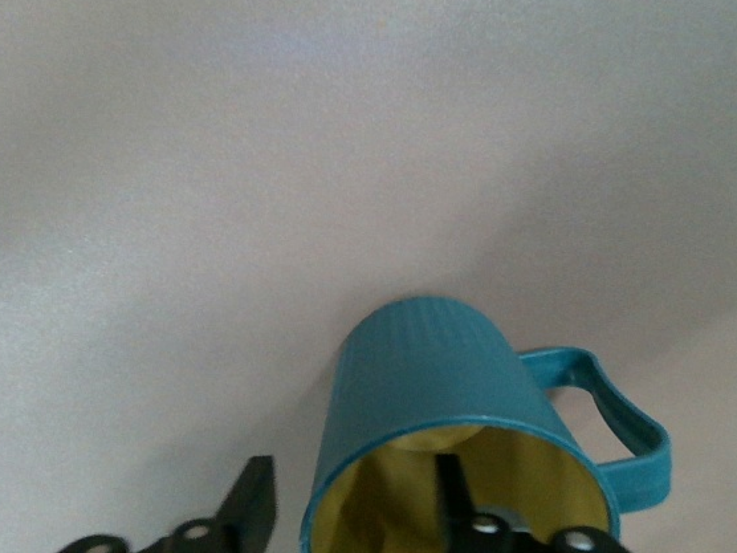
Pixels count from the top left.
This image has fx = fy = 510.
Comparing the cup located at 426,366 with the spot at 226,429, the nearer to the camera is the cup located at 426,366.
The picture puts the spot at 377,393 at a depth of 14.5 centimeters.
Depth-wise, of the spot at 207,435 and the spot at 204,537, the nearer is the spot at 204,537.
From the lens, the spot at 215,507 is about 23.9 centimeters away.
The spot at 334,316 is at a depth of 21.1 centimeters.
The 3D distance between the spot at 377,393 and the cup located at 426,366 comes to 1.7 centimeters.
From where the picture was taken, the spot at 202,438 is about 22.6 centimeters away.
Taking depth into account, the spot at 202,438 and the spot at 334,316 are 8.2 centimeters apart.
